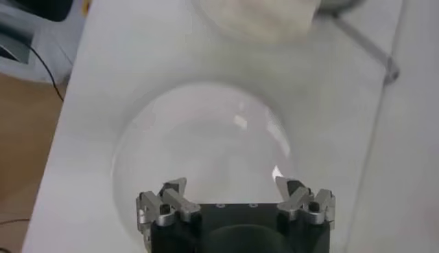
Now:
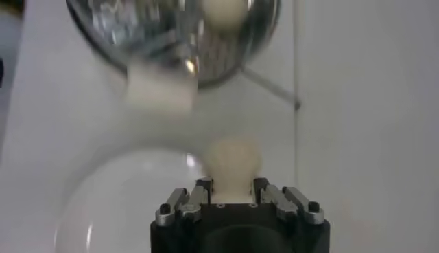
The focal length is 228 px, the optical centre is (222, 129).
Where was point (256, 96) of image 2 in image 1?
[347, 53]
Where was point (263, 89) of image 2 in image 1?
[355, 47]
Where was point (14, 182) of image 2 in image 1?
[87, 85]
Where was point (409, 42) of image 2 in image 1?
out of view
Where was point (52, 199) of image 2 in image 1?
[119, 112]
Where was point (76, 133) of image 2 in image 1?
[152, 48]
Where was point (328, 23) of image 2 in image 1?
out of view
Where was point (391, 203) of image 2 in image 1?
out of view
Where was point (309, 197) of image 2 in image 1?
[379, 181]
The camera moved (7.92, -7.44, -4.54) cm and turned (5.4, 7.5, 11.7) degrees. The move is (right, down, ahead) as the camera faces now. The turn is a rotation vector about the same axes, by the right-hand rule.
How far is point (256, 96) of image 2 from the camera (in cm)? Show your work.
In image 1: (347, 53)
Lens distortion: small
Corrected for the turn = (347, 53) rotated by (-5.4, -7.5, -11.7) degrees = (294, 61)
Parallax in x = 294 - 256 = 38 px
Pixels from centre = 294 - 222 = 72 px
Depth = (focal length · move right - pixels from centre · move ahead) / parallax = (228 · 7.92 - 72 · (-4.54)) / 38 = (1805.76 - (-326.88)) / 38 = 2132.64 / 38 = 56.1 cm
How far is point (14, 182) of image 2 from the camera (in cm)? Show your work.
In image 1: (87, 85)
Lens distortion: small
Corrected for the turn = (87, 85) rotated by (-5.4, -7.5, -11.7) degrees = (40, 137)
Parallax in y = 137 - 182 = -45 px
Pixels from centre = 137 - 129 = 8 px
Depth = (focal length · move down - pixels from centre · move ahead) / parallax = (228 · (-7.44) - 8 · (-4.54)) / (-45) = (-1696.32 - (-36.32)) / (-45) = -1660 / (-45) = 36.9 cm
